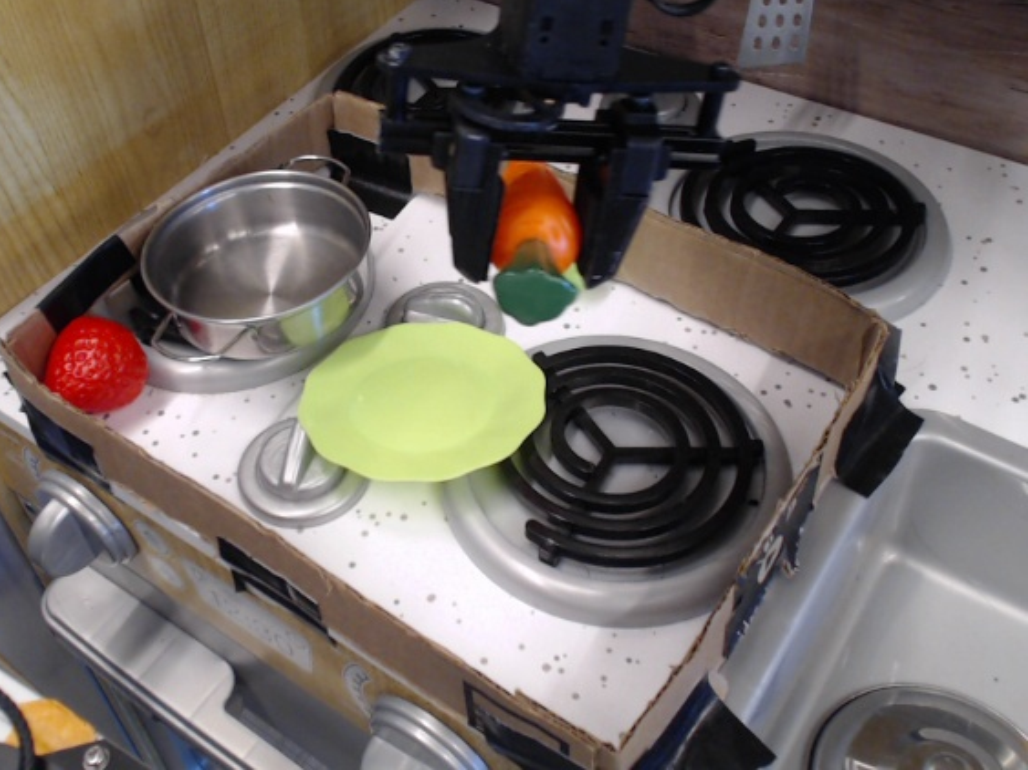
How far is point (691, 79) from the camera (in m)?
0.31
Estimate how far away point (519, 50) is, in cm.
30.0
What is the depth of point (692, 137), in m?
0.33
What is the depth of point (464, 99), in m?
0.31
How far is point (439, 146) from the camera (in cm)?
31.9
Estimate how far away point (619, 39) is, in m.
0.30
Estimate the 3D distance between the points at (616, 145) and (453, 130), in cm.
4.7
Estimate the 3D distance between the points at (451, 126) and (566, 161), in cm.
3.8
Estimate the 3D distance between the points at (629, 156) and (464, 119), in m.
0.05
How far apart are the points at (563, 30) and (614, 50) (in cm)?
1.5
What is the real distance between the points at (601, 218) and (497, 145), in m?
0.04
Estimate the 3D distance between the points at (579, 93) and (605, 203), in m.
0.04
